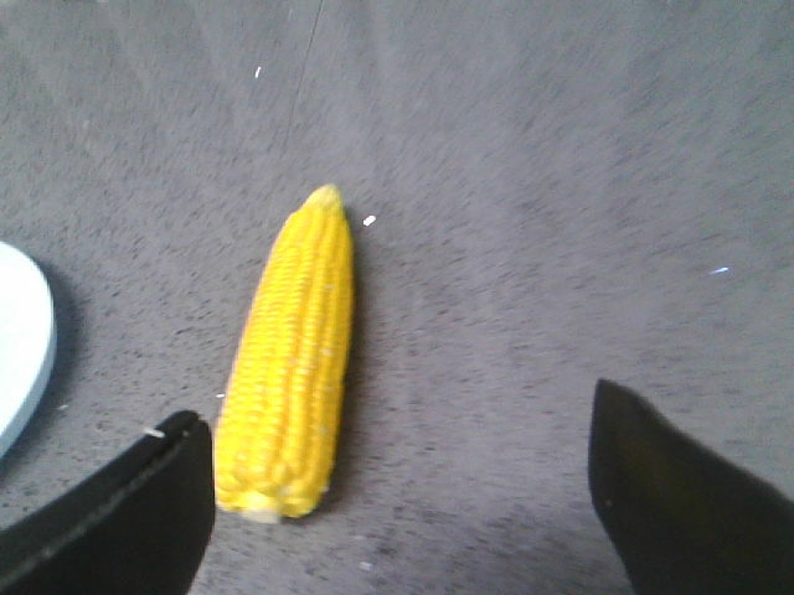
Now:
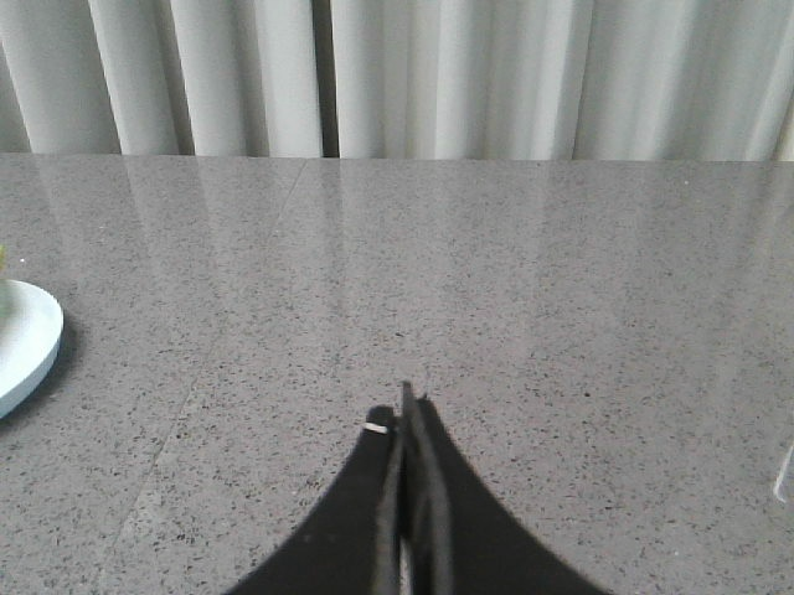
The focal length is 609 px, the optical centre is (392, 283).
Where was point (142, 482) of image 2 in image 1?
hidden
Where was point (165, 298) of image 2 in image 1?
[174, 242]
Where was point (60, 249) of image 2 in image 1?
[40, 166]
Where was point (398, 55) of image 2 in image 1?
out of view
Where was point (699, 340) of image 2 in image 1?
out of view
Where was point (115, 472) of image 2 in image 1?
hidden
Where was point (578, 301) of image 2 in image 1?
[705, 223]
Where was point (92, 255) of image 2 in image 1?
[79, 174]
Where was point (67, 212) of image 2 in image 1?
[41, 102]
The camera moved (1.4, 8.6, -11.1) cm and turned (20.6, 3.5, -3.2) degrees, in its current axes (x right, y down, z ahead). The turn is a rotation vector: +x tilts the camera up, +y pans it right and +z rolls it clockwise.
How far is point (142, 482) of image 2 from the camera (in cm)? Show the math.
Match in image 1: hidden, so can't triangulate
Estimated depth ≈ 30.9 cm
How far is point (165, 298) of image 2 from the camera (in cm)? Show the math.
Match in image 1: (174, 242)
Lens distortion: small
Corrected for the turn = (174, 242) rotated by (-20.6, -3.5, 3.2) degrees = (118, 454)
Shift in y = 454 - 298 = 156 px
Pixels from centre = 454 - 283 = 171 px
Depth = (focal length * move down - pixels from centre * move ahead) / shift = (609 * 8.6 - 171 * (-11.1)) / 156 = (5237.4 - (-1898.1)) / 156 = 7135.5 / 156 = 45.7 cm
